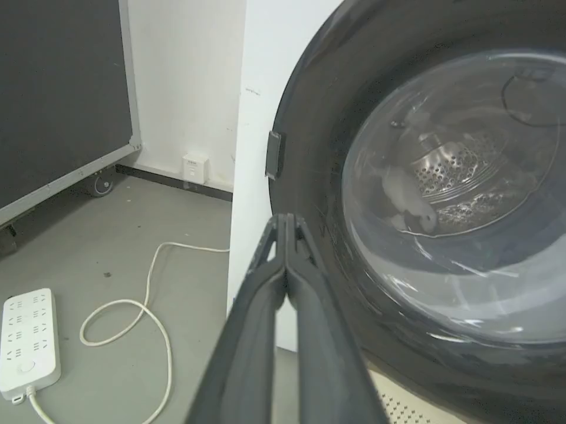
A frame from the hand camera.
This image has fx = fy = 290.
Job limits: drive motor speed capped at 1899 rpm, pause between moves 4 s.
**Compare the point at [360, 53] with the point at [40, 27]: which one is closer to the camera?**
the point at [360, 53]

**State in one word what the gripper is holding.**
Nothing

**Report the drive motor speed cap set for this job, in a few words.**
1899 rpm

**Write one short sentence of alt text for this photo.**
A gripper points toward a front-loading washing machine, with a white power strip and cord on the grey floor nearby.

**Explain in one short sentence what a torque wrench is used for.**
A torque wrench is used to tighten a bolt or nut to a specific torque.

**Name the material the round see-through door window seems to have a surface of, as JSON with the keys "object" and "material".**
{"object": "door window", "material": "glass or clear plastic"}

**how far the point at [414, 130] from the spot located at [20, 88]
In mm, please.**
856 millimeters

